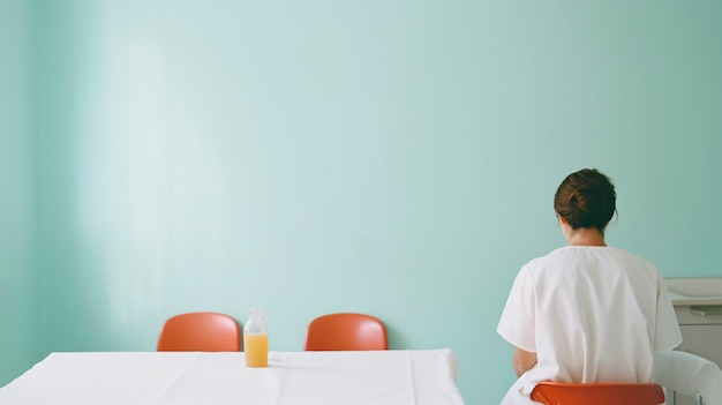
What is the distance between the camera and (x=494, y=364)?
359 centimetres

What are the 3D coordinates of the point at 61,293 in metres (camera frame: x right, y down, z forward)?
(-1.48, 0.45, 3.66)

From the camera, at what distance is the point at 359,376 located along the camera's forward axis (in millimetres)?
2447

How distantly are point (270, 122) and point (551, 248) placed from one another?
4.88ft

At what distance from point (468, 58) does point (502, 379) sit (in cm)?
156

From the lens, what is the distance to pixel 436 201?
357 centimetres

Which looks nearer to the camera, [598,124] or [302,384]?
[302,384]

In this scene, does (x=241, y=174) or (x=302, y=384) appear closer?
(x=302, y=384)

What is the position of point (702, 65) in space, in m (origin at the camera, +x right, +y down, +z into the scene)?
(1.63, -0.66, 3.54)

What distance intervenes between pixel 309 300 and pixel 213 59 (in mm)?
1260

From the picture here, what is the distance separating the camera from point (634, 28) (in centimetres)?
353

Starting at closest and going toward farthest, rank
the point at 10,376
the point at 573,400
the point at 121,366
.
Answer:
1. the point at 573,400
2. the point at 121,366
3. the point at 10,376

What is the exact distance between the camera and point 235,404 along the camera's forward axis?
2.14 metres

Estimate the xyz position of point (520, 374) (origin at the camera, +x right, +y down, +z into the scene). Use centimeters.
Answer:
(54, 58, 249)

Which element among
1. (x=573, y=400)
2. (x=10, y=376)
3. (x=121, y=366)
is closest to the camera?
(x=573, y=400)

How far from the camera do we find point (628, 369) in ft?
7.36

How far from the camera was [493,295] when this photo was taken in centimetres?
358

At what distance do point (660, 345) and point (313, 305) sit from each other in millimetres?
1755

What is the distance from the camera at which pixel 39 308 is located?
365 cm

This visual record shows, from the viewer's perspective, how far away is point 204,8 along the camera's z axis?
3.59 m

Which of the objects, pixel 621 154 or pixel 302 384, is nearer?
pixel 302 384

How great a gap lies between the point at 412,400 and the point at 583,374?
532mm

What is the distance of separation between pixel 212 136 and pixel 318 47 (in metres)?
0.67
